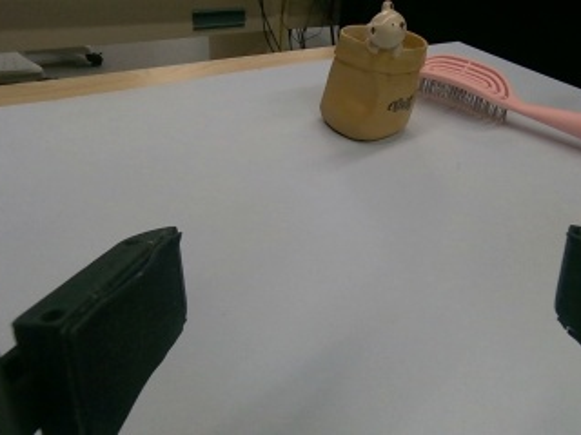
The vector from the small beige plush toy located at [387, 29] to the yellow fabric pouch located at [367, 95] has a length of 52 mm.
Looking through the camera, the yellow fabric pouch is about 313 mm away.
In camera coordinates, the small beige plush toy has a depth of 277 mm.
